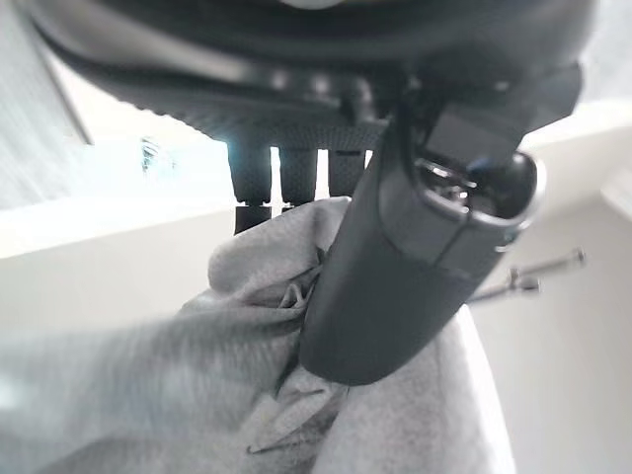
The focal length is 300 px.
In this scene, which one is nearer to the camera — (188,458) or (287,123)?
(287,123)

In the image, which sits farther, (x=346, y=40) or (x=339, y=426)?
(x=339, y=426)

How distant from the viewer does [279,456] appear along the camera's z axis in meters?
0.09

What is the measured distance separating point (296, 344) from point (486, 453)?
0.05m

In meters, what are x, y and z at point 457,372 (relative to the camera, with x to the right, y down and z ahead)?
(0.031, 0.030, 0.073)

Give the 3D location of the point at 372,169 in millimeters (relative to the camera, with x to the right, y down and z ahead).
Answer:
(8, -15, 55)

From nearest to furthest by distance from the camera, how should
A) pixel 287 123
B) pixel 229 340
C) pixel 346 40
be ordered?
pixel 346 40 → pixel 287 123 → pixel 229 340

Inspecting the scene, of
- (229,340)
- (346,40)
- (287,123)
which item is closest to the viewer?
(346,40)

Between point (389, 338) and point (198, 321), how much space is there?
0.06 metres

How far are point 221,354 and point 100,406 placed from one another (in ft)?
0.16

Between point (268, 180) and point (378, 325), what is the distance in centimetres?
7.8

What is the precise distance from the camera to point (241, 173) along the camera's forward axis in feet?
0.37

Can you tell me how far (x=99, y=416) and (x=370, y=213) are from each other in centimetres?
11.1

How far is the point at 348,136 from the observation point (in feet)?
0.24

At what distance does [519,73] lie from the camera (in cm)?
4.5

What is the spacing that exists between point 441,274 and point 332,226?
0.04m

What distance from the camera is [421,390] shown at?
75mm

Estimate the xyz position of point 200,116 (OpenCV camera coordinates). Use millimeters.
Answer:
(-27, -28, 62)

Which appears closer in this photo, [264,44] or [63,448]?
[264,44]

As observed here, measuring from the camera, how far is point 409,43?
43 mm

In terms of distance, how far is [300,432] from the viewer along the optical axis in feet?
0.28

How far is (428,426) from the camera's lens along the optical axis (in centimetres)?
7.1

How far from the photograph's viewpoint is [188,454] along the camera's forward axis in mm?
90
